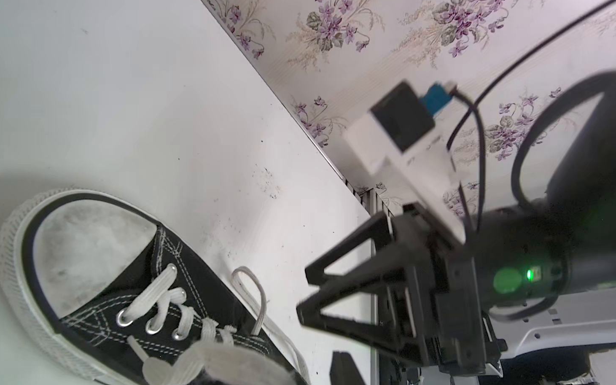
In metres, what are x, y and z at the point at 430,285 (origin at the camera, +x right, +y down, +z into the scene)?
(0.071, 0.051, 0.161)

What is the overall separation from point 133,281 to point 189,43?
11.02 inches

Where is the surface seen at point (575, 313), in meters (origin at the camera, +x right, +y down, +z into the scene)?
(0.310, 0.132, 0.321)

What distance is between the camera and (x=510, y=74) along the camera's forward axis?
0.491 m

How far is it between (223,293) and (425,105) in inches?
7.20

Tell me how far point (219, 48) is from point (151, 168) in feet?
0.714

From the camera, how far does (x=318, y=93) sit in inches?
21.80

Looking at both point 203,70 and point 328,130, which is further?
point 328,130

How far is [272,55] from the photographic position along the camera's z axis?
1.719 ft

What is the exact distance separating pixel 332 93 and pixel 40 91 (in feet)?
1.433

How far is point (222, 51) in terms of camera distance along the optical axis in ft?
1.273

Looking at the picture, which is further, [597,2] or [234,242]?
[597,2]

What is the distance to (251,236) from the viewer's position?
0.978 ft

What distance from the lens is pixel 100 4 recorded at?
0.262 metres

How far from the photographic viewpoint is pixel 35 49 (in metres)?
0.203

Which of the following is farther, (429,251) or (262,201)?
(262,201)

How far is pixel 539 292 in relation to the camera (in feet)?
0.553

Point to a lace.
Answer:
(233, 361)
